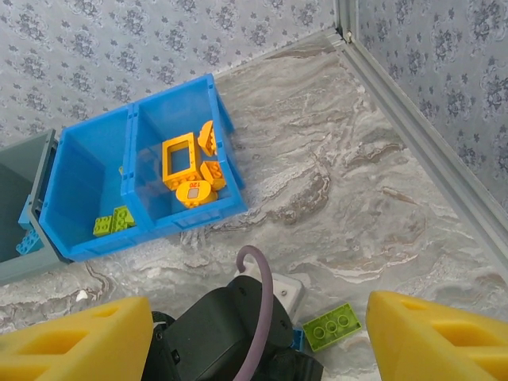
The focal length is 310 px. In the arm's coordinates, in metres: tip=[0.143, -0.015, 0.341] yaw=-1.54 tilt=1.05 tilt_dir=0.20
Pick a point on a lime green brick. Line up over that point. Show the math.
Lime green brick: at (339, 323)
Where the gripper would land: (337, 370)
Error right in the image: about 0.010 m
Error up in the image: about 0.047 m
Image right, in the arm's axes = (cos(yaw), sin(yaw)) = (cos(-1.54), sin(-1.54)) = (0.031, -1.000)
Image up, in the arm's axes = (-sin(yaw), cos(yaw)) = (1.000, 0.031)
Move = error right * image right + error up * image up = 0.010 * (0.031, -1.000) + 0.047 * (1.000, 0.031) = (0.047, -0.009) m
Target = tip + move = (0.143, -0.015) + (0.047, -0.009) = (0.190, -0.024) m
Distance to move = sqrt(0.047^2 + (-0.009)^2) = 0.048 m
Already lined up (within 0.02 m)? 0.048 >= 0.02, so no
